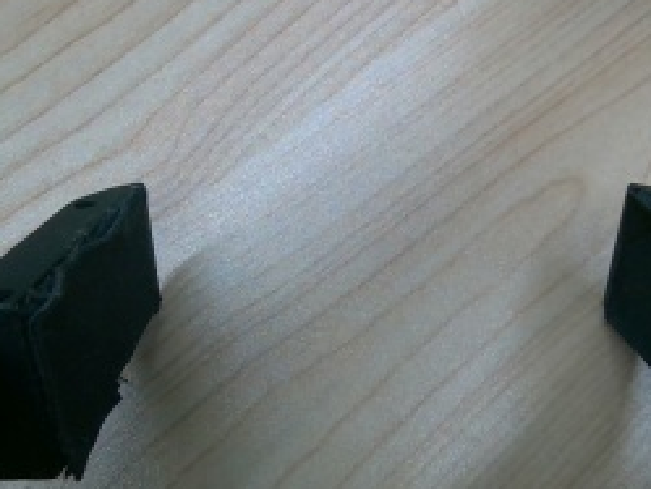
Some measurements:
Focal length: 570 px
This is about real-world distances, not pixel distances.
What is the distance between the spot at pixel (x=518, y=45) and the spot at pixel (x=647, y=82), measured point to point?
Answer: roughly 0.03 m
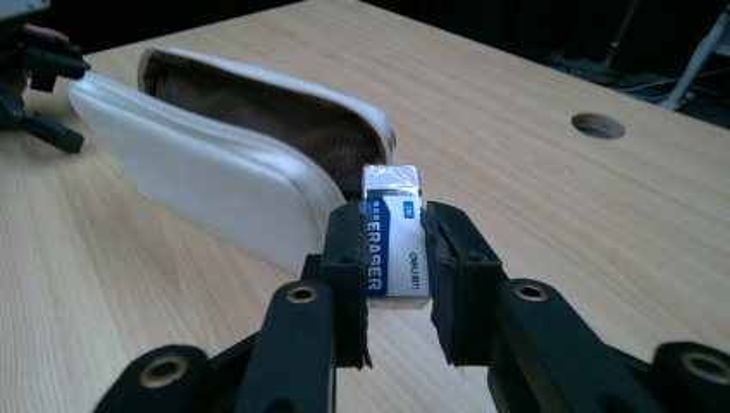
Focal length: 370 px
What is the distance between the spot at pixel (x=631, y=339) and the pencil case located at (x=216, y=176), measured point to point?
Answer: roughly 0.25 m
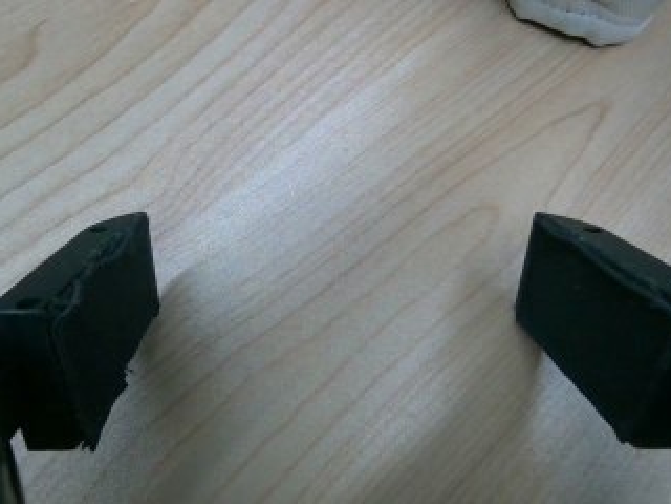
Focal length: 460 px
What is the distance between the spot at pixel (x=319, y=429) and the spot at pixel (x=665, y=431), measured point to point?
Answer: roughly 0.06 m
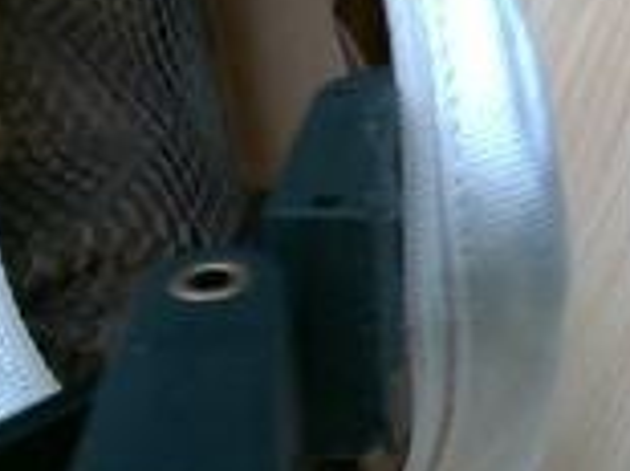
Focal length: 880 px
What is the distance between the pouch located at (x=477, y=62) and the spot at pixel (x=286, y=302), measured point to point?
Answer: roughly 0.04 m
